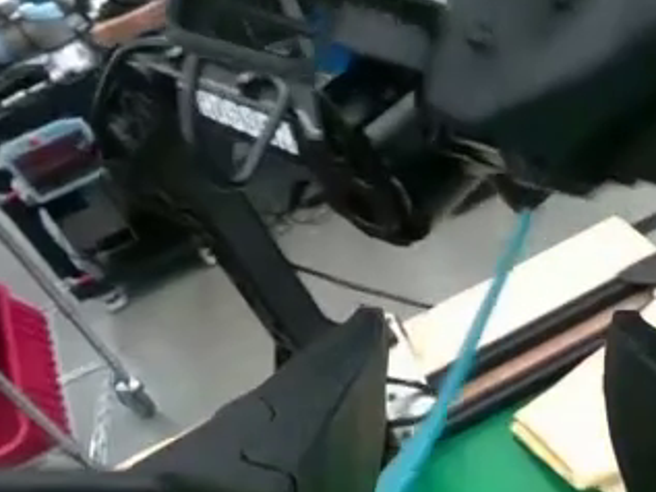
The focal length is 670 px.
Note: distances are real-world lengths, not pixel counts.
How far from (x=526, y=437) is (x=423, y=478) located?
10.7 centimetres

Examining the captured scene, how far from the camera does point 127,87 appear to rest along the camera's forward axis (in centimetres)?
40.1

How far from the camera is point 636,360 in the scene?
8.4 centimetres

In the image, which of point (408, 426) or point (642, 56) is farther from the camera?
point (408, 426)

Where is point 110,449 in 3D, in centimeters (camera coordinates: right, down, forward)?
(-66.4, 63.5, 223.7)

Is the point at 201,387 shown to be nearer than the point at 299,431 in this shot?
No

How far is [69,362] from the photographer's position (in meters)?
2.459

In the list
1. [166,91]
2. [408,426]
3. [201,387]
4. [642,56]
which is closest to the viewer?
[642,56]

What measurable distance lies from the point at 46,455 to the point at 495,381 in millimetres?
1440

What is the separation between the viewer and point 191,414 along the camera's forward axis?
2259 millimetres

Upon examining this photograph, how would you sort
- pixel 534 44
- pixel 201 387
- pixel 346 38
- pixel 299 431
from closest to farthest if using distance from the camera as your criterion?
pixel 299 431, pixel 534 44, pixel 346 38, pixel 201 387

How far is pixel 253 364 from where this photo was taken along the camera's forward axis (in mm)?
2330

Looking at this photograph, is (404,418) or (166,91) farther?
(404,418)

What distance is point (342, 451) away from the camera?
7.3 centimetres

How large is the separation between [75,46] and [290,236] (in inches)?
43.43

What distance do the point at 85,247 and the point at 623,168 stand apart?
3106 mm

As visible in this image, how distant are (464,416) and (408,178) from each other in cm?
43.7

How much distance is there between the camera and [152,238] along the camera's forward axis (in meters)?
3.090

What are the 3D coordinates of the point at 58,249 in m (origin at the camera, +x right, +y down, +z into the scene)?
(-1.103, 0.008, 2.988)

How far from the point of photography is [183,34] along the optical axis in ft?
0.470

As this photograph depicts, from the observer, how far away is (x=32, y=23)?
2.671m

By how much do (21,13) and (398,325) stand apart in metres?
2.439

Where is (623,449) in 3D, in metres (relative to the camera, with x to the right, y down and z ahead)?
(0.042, 0.029, 0.090)
